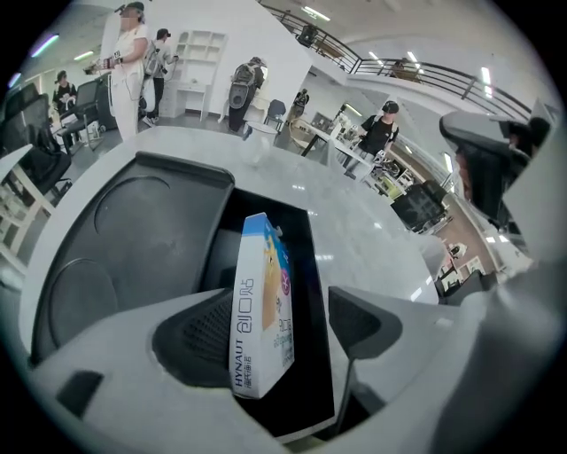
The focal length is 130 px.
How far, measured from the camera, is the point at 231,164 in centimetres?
29.6

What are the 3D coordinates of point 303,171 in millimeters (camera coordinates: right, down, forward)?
(68, -174, 427)

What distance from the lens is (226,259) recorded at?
15.6 centimetres

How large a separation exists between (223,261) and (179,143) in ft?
1.180

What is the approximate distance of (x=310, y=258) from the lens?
157mm

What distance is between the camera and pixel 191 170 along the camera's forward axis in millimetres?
140

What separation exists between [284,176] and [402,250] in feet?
1.652

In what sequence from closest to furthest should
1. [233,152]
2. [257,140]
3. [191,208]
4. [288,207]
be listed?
1. [191,208]
2. [288,207]
3. [257,140]
4. [233,152]

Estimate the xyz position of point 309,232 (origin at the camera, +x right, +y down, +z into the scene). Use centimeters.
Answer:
(3.5, 1.2, 17.2)

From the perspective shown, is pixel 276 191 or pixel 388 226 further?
pixel 388 226

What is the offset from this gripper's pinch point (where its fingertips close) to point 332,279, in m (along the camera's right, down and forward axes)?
(0.075, 0.041, 0.097)

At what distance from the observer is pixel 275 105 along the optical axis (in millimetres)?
2569

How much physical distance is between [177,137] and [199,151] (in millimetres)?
115

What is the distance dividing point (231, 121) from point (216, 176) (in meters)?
2.929

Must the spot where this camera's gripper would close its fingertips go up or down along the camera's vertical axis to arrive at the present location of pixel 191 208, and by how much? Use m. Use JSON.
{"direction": "up", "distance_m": 0.069}

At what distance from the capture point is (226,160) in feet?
0.983

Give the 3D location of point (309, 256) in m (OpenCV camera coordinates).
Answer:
(0.033, 0.041, 0.160)

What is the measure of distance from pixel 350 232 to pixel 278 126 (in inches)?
146.85

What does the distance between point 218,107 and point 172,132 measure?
3469mm

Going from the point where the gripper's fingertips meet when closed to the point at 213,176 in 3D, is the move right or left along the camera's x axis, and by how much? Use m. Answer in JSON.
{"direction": "left", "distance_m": 0.093}

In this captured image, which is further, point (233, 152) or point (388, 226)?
point (388, 226)

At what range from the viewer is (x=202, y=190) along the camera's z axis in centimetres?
13.8

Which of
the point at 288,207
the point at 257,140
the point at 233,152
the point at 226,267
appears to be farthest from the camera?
the point at 233,152

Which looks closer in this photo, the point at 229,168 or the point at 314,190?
the point at 229,168

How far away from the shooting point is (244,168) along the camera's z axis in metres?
0.305

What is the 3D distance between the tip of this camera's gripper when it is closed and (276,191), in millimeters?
223

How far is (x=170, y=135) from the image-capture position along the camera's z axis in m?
0.285
